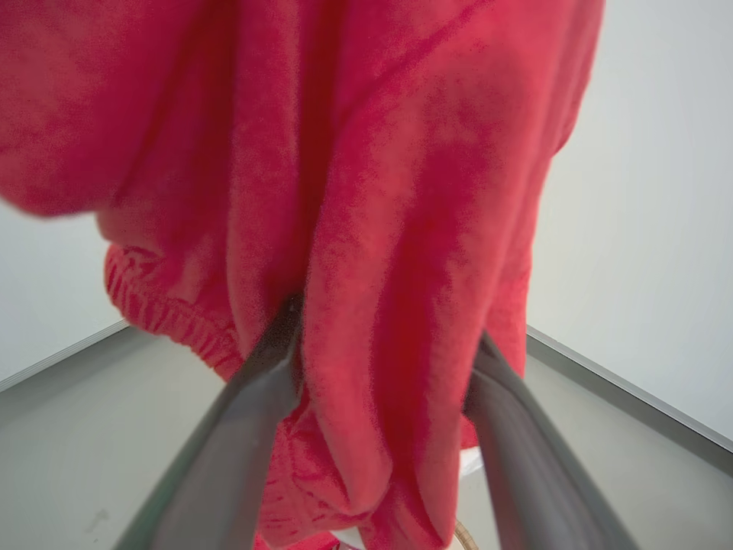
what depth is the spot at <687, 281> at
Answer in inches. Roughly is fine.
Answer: around 20 in
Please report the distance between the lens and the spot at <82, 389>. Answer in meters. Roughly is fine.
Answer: around 0.58 m
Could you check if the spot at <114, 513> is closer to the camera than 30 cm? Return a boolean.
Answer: false
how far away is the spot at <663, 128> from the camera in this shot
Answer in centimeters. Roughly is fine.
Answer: around 45 cm
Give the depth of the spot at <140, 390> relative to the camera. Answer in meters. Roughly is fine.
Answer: around 0.59 m
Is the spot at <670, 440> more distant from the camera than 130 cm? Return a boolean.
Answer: false
